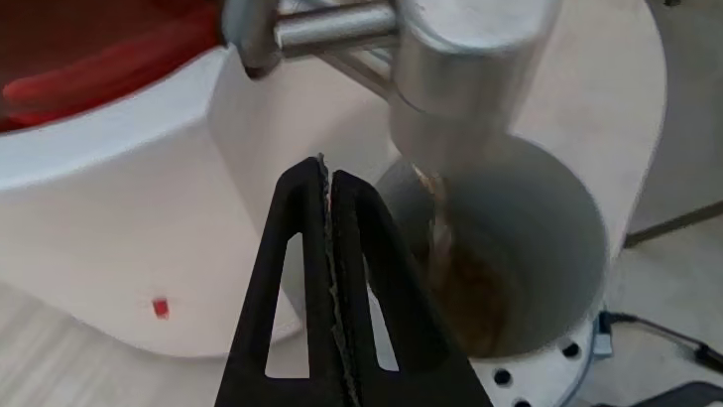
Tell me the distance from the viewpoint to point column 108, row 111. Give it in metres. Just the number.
0.127
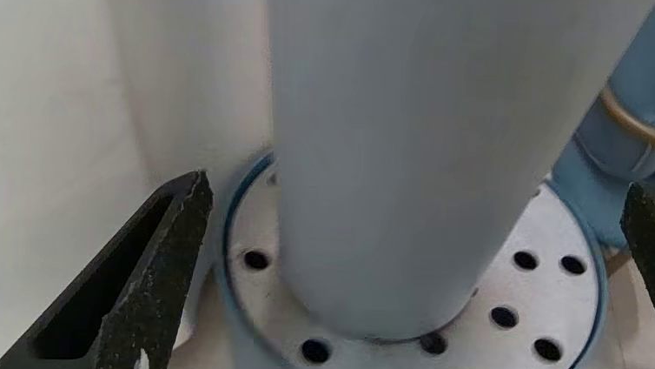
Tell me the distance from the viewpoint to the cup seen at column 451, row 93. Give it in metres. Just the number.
0.088
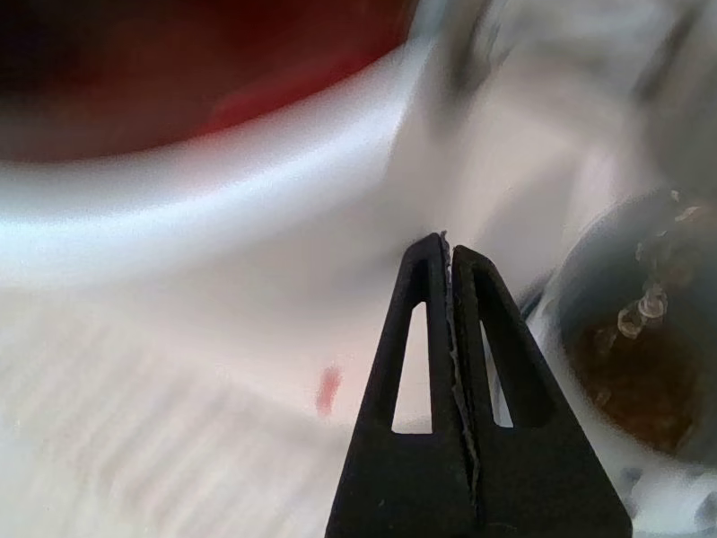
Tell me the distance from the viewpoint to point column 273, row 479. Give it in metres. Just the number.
0.313
